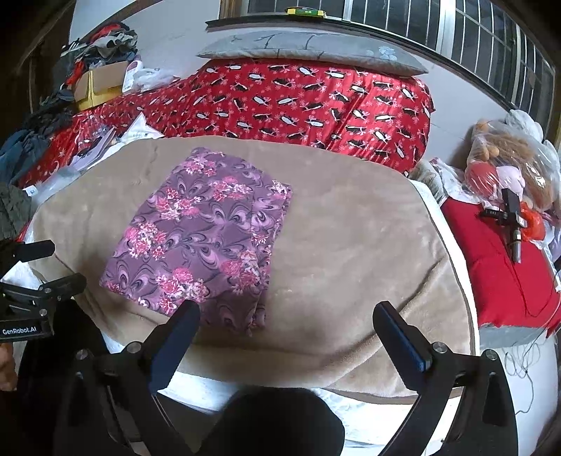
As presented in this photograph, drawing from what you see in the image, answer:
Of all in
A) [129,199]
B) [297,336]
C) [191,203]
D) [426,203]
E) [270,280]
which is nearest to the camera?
[297,336]

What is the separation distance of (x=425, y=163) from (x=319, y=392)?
36.06 inches

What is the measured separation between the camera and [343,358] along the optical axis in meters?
0.20

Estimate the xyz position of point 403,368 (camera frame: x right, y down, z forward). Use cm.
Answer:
(4.9, 5.3, 6.7)

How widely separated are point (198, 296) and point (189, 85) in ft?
2.33

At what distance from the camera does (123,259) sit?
219 mm

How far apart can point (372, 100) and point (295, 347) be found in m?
0.63

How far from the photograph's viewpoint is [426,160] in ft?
2.60

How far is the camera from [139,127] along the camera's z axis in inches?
24.92

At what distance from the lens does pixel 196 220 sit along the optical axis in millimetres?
264

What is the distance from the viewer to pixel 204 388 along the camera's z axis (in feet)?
0.66

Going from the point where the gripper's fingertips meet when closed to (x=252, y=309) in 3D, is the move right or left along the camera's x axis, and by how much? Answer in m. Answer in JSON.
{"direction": "left", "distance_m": 0.031}

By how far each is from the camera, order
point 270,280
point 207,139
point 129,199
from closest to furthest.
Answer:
point 270,280, point 129,199, point 207,139

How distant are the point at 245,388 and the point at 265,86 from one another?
0.70 meters

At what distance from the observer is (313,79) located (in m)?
0.48

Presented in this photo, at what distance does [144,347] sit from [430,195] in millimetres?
648

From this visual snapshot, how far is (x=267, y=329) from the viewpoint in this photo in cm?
21.7

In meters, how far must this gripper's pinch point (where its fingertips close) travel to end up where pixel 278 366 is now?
0.11

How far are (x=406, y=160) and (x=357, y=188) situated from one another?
30.9 centimetres

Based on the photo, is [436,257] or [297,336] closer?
[297,336]

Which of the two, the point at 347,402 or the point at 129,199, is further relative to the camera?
the point at 129,199

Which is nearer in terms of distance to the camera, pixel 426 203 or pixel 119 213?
pixel 119 213

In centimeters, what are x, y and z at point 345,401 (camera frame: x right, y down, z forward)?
(7.4, 19.8, 20.0)

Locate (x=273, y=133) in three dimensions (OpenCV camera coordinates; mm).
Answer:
(-35, -332, 621)

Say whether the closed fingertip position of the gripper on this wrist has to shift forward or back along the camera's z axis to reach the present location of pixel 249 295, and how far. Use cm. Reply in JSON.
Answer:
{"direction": "forward", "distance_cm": 7.5}

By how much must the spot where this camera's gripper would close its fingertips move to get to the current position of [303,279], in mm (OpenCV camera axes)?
(23, 13, 138)

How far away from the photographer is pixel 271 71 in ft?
1.60
